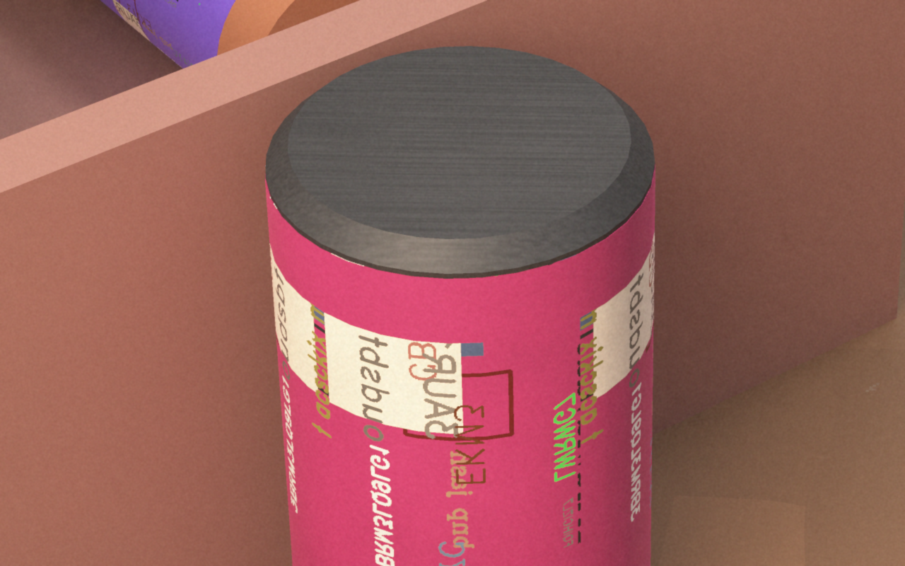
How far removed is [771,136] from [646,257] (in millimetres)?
110

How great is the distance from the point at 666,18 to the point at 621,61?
12mm

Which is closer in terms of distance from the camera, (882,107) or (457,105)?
(457,105)

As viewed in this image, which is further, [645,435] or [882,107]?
[882,107]

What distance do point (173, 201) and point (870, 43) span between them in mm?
164

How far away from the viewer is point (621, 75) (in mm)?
640

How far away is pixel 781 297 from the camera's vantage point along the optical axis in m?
0.701

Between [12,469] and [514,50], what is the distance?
0.378 ft

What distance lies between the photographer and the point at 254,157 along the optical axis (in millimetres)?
594

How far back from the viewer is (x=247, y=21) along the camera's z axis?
0.753 m

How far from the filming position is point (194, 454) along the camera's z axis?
0.621m

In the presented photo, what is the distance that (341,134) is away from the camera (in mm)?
572

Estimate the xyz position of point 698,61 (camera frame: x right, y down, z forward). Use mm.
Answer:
(47, -43, 650)

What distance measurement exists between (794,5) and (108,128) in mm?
152

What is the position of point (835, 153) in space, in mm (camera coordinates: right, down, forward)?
(78, -26, 688)

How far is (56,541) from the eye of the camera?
2.006 ft

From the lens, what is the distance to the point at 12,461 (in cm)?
59.5

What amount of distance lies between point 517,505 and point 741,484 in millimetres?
118

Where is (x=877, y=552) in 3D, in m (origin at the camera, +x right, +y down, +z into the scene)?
(0.084, 0.053, 0.667)

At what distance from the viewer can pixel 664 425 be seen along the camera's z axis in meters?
0.699
